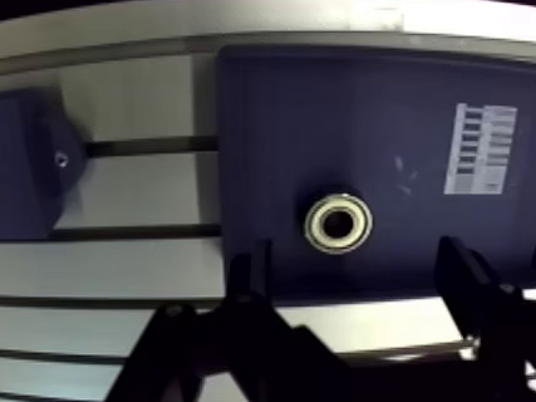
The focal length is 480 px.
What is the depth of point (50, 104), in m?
0.23
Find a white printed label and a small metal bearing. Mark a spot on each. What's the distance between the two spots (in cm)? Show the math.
White printed label: at (485, 123), depth ≈ 23.0 cm
Small metal bearing: at (338, 220), depth ≈ 24.9 cm
Gap across the image ≈ 9.1 cm
Depth gap = 24.9 - 23.0 = 1.9 cm
Straight-line distance = √(gap across the image² + depth gap²) = √(9.1² + 1.9²) = 9.3 cm
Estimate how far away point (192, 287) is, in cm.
27.7
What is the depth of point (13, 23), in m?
0.20
